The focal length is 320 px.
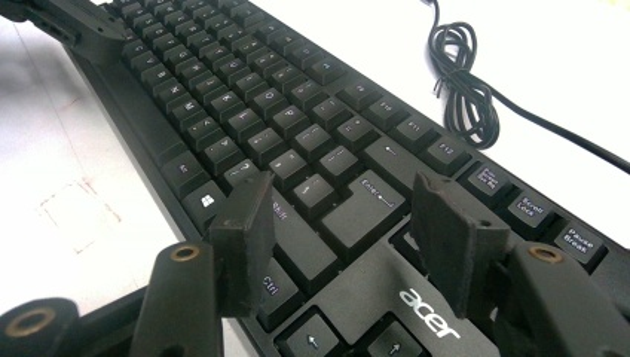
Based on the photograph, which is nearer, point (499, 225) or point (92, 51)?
point (499, 225)

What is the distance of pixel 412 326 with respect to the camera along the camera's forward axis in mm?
111

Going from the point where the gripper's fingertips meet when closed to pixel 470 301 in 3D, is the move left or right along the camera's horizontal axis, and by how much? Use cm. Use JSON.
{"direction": "right", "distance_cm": 2.7}

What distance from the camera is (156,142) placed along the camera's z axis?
0.165m

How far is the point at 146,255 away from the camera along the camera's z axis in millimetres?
148

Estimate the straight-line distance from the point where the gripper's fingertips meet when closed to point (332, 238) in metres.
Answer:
0.024

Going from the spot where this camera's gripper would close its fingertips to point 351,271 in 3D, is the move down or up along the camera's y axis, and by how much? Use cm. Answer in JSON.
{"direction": "down", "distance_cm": 2.9}

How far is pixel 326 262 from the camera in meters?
0.122

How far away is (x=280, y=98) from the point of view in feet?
0.573

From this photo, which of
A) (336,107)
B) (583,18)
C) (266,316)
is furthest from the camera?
(583,18)

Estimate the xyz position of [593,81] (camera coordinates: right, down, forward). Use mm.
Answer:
(183, -63, 210)

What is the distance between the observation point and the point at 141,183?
0.565ft

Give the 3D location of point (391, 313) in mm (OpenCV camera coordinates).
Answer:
(27, 48, 114)

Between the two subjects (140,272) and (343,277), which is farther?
(140,272)

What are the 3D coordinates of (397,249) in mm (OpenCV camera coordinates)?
(33, 28, 129)

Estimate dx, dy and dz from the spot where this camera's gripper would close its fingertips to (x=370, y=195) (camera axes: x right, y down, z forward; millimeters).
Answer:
(15, 1, 25)

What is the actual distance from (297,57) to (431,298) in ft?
0.492

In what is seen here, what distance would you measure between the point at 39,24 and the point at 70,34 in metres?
0.017

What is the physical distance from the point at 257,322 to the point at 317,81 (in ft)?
0.431

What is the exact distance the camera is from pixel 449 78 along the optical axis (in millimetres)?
199

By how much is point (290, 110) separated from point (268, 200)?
0.293ft

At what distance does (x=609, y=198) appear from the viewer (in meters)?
0.157

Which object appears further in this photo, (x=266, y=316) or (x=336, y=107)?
(x=336, y=107)

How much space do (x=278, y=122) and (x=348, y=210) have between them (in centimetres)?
6.1

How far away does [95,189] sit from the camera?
0.171 meters

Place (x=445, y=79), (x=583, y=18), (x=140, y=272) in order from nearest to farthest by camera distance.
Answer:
(x=140, y=272), (x=445, y=79), (x=583, y=18)

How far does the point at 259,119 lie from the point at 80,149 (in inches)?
4.42
